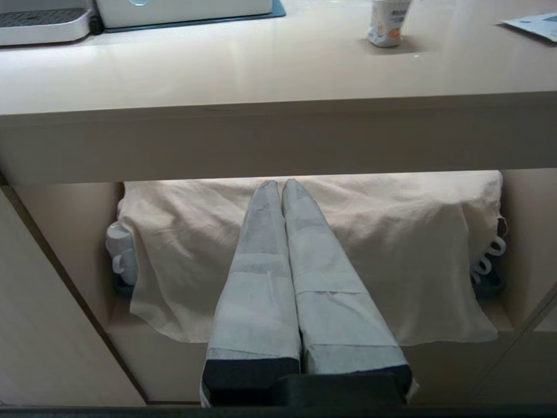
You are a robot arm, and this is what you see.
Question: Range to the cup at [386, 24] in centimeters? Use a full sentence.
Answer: The cup at [386, 24] sits 48.2 cm from the camera.

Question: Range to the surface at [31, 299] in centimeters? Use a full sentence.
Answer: The surface at [31, 299] sits 63.2 cm from the camera.

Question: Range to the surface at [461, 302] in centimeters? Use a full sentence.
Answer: The surface at [461, 302] sits 73.2 cm from the camera.

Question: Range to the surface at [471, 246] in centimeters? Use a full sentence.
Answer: The surface at [471, 246] sits 72.5 cm from the camera.

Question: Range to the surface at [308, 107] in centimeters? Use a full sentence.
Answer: The surface at [308, 107] sits 40.5 cm from the camera.

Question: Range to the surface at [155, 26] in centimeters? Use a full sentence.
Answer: The surface at [155, 26] sits 60.5 cm from the camera.

